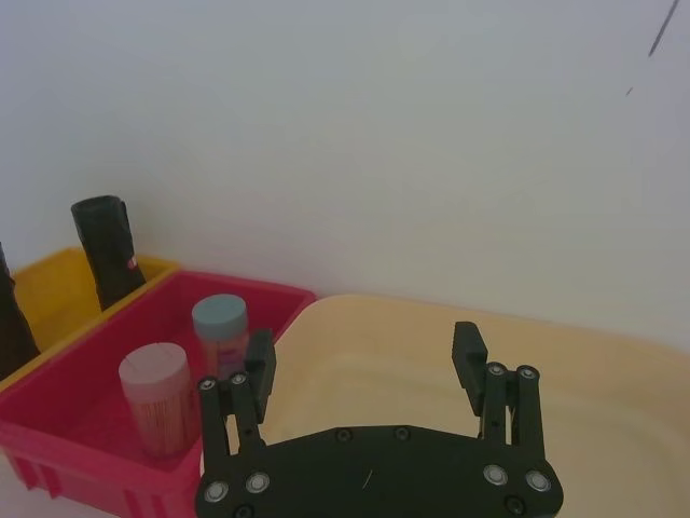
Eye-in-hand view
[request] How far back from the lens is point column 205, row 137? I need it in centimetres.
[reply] ~44.0 centimetres
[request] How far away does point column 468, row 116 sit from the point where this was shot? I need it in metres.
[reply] ~0.340 metres
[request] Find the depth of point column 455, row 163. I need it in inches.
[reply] ~14.2 inches
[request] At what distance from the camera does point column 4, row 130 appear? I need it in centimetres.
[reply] ~52.9 centimetres
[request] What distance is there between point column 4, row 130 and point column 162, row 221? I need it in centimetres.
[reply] ~23.6 centimetres
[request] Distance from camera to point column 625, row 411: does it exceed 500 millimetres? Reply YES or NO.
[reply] NO
